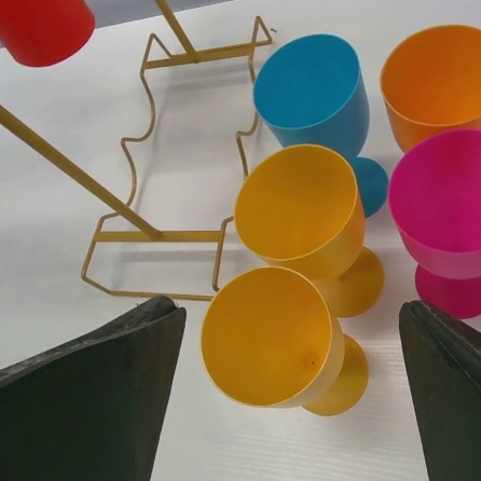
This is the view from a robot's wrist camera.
Operator: Tearing strips off a print of this image starting at its top, which of the orange cup at pixel (444, 74) or the yellow cup at pixel (299, 212) is torn away first?
Robot: The orange cup
Operator: To move the pink cup at pixel (461, 196) off the picture by the shortest route, should it be slid right or left?
Robot: Right
Operator: Starting at the orange cup at pixel (444, 74) in the picture, which horizontal direction leads away from the blue cup at pixel (308, 88), right or left?
Robot: Right
Operator: If a wiper moved rightward across the whole photo, which would it pass later, the blue cup at pixel (308, 88) or the pink cup at pixel (461, 196)?
Robot: The pink cup
Operator: If the image were displayed upside down on a monitor, which of the yellow cup at pixel (299, 212) or the blue cup at pixel (308, 88) would a viewer see further down the screen?
Robot: The blue cup
Operator: A stop to keep the orange cup at pixel (444, 74) from being dragged toward the gripper should go on which side of the orange cup at pixel (444, 74), left or right, in the camera's view?
Robot: Left
